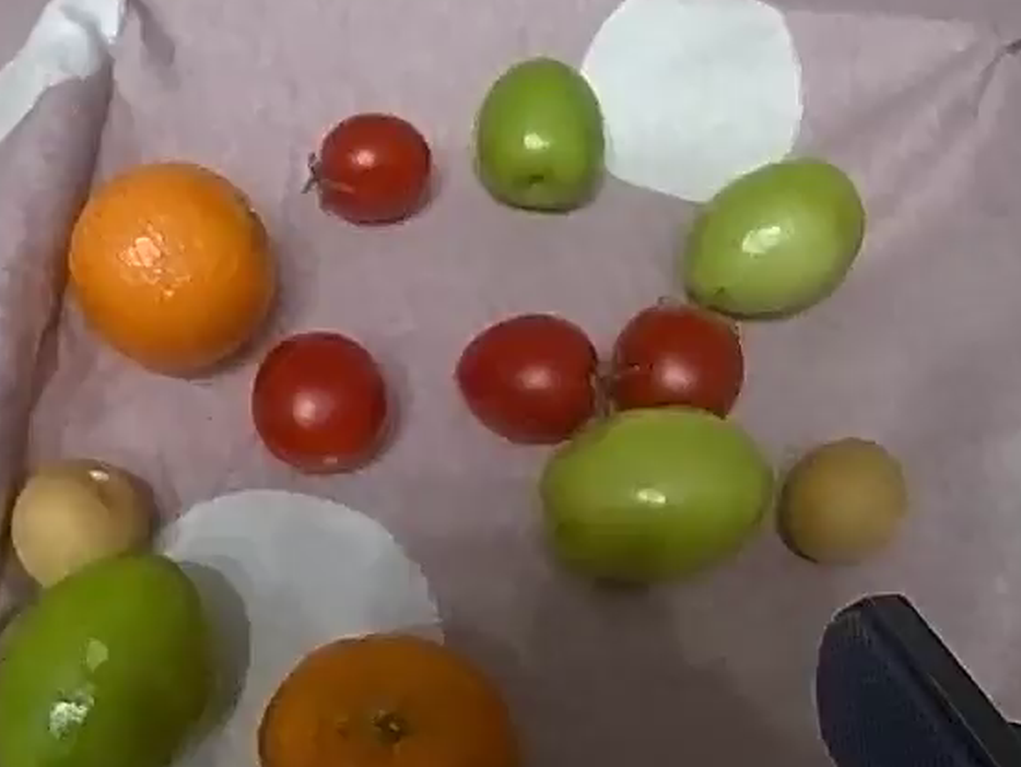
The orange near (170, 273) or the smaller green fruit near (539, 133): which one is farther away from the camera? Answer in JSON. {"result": "smaller green fruit"}
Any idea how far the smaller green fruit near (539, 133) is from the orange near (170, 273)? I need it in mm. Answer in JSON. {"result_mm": 103}
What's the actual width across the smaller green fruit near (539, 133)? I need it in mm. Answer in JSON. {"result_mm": 33}
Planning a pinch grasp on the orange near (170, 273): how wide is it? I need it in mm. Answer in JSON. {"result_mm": 46}
